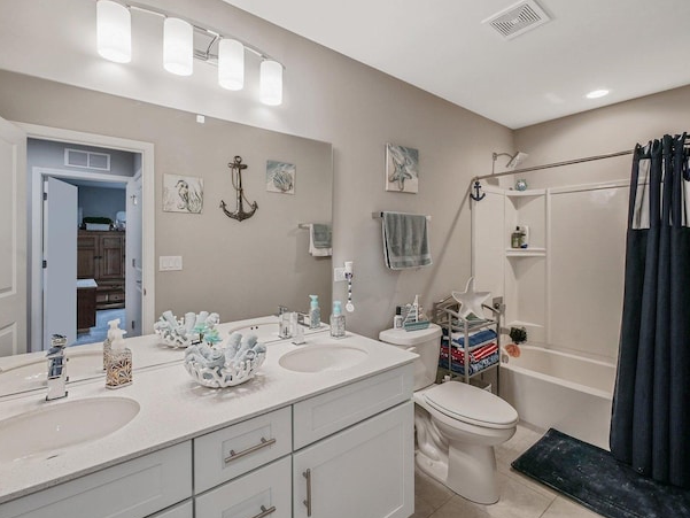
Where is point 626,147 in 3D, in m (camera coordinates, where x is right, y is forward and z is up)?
(2.21, 2.66, 0.87)

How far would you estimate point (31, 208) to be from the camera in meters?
1.12

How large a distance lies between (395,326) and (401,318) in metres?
0.06

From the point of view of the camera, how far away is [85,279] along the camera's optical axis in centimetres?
120

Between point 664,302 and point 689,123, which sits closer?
point 664,302

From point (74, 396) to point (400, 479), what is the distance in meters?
1.23

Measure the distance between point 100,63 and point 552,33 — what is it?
2125mm

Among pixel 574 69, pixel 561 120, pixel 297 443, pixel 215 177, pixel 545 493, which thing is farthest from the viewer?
pixel 561 120

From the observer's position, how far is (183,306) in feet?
4.67

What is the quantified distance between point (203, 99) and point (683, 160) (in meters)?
2.51

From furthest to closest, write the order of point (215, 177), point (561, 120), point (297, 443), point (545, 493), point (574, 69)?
point (561, 120) > point (574, 69) > point (545, 493) > point (215, 177) > point (297, 443)

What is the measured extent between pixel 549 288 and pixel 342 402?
8.62ft

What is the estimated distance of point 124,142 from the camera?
4.25 feet

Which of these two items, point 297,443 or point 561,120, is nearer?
point 297,443

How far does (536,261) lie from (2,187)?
3556 millimetres

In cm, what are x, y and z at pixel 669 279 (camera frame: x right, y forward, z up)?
(177, 186, -11)

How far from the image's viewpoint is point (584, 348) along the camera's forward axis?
9.33ft

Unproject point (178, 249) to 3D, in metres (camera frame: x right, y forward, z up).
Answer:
(-0.70, 1.41, 0.04)

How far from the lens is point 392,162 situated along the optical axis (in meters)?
2.23

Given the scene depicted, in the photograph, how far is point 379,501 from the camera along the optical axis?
1338mm

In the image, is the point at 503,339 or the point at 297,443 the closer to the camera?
the point at 297,443

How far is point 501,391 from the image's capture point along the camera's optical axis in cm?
258

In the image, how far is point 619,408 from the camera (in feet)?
6.53
